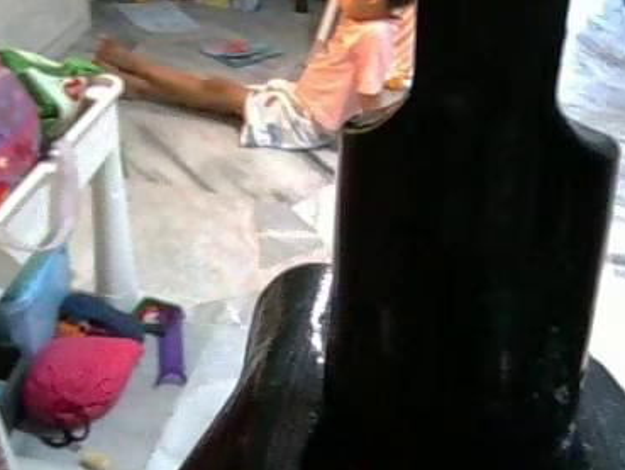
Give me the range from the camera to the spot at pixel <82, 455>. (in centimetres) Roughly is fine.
I'd estimate 96 cm.
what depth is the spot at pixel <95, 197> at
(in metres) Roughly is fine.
About 1.05 m.
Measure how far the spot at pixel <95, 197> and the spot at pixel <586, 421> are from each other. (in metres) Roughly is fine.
About 1.05 m, straight-line.
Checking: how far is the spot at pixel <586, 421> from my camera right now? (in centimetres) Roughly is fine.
Estimated at 6 cm.
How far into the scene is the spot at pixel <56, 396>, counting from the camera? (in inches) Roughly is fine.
About 38 in from the camera.
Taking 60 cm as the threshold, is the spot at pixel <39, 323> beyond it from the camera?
Yes
